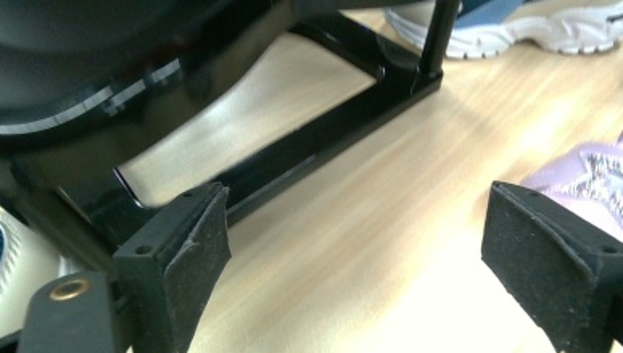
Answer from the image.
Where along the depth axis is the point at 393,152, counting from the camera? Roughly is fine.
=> That's 23 centimetres.
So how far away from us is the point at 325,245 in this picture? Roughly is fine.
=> 19 centimetres from the camera.
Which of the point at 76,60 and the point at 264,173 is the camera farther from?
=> That would be the point at 264,173.
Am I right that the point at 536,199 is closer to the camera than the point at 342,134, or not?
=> Yep.
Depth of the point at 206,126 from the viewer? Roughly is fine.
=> Depth: 24 centimetres.
